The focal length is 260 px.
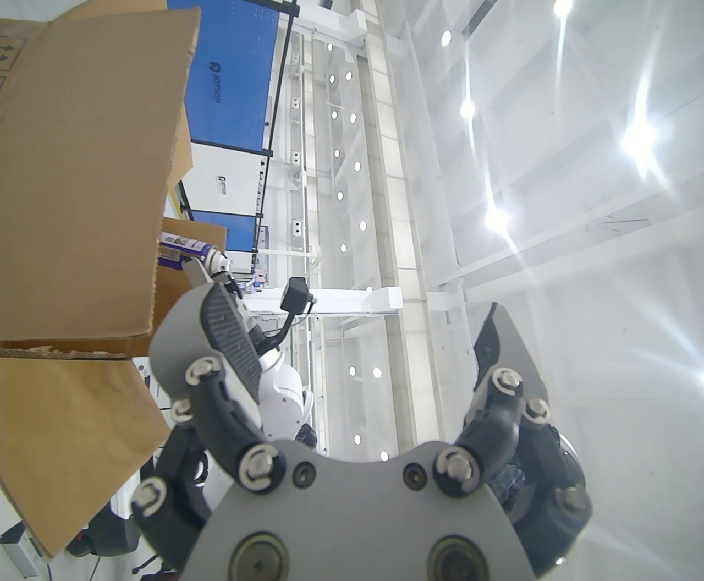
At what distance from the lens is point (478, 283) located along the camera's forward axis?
455.9cm

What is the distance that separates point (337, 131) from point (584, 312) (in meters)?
7.051

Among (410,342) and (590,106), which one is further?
(410,342)

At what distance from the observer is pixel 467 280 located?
15.592ft

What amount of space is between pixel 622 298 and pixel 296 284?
12.998 feet

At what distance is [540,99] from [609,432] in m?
4.436

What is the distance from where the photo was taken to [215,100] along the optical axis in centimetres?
224.9

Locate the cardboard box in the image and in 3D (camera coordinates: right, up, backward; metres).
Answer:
(82, 164), at (-0.146, 0.066, -0.127)

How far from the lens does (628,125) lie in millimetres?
2646

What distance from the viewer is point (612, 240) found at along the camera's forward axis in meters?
2.936

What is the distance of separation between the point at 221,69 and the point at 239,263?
389.0 centimetres

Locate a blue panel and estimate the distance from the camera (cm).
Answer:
[230,72], 203.1 cm

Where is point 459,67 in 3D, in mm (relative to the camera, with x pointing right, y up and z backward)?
(1768, 3983, -4474)

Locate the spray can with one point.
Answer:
(179, 248)

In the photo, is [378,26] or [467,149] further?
[378,26]

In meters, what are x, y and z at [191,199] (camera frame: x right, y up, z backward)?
(-2.352, 1.263, -3.569)

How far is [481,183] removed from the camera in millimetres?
4317

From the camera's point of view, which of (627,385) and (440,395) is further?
(440,395)

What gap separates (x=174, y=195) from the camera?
10.673ft

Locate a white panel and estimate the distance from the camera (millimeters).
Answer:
[230, 179], 3251 millimeters

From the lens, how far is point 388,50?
5867mm
